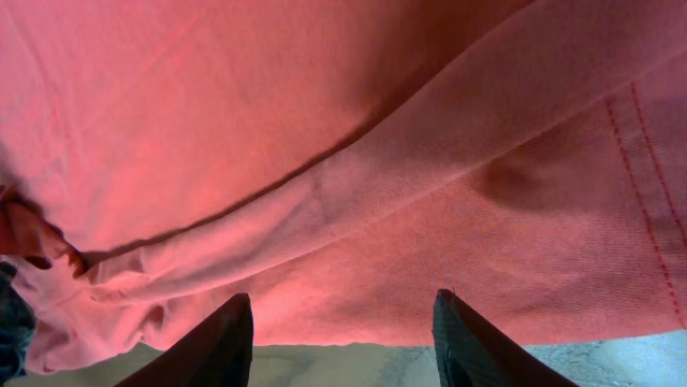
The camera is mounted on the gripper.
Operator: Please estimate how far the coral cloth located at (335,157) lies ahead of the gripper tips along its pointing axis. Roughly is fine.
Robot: 7 cm
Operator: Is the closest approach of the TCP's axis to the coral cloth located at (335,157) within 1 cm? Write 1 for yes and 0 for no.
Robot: 0
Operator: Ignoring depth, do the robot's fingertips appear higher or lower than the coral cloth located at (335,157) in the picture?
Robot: lower
